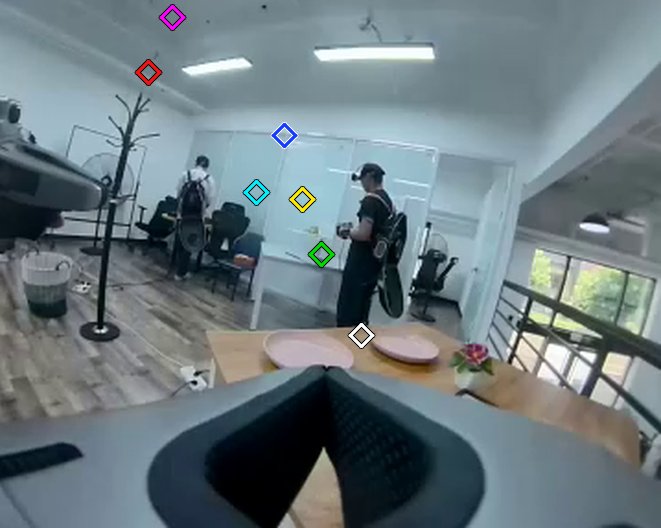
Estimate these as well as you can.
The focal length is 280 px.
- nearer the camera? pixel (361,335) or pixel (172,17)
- Pixel (361,335).
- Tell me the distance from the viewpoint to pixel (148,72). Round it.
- About 3.3 metres.
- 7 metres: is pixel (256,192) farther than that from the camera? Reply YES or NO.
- NO.
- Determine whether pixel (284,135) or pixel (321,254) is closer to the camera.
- Pixel (321,254).
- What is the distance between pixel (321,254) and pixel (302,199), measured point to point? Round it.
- About 1.4 metres.
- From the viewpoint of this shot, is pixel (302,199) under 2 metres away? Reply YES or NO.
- NO.
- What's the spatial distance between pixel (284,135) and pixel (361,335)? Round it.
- About 3.7 metres.
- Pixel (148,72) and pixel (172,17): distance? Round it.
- About 1.0 metres.
